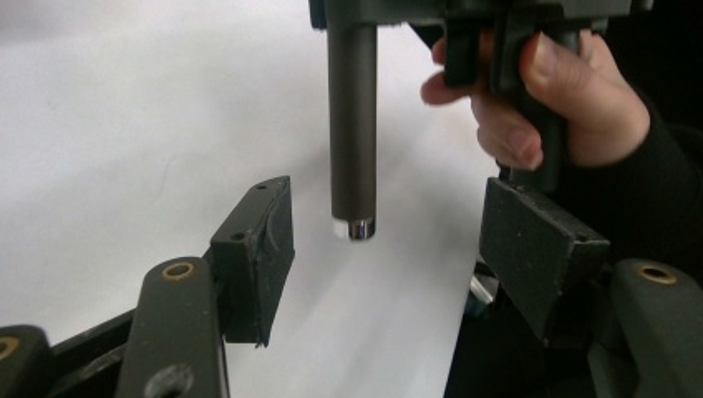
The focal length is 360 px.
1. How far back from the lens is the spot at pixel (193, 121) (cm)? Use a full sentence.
In this image, the depth of the spot at pixel (193, 121) is roughly 18.9 centimetres.
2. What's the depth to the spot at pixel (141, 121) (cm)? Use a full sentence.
The spot at pixel (141, 121) lies at roughly 17.1 centimetres from the camera.
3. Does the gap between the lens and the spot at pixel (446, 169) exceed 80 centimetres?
no
